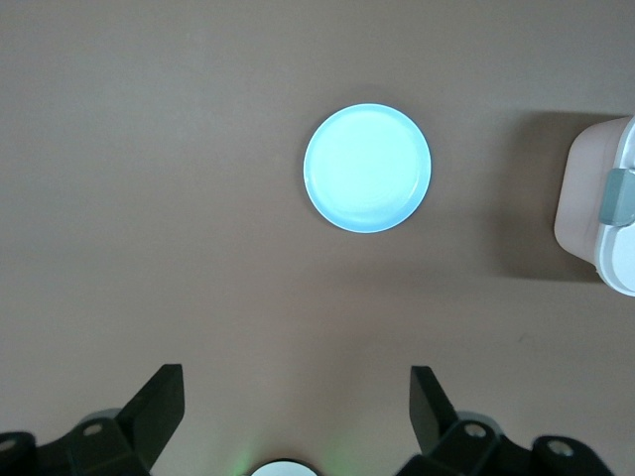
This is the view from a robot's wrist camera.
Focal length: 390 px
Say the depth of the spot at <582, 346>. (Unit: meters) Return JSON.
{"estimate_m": 0.641}
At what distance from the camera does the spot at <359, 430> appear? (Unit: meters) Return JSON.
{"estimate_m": 0.674}
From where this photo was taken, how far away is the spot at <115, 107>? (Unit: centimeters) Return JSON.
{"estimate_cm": 55.5}
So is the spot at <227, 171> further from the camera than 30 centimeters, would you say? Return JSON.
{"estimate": true}
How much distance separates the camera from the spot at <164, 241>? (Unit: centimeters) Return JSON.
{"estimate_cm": 59.8}
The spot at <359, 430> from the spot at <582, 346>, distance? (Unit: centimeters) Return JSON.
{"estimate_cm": 40.6}
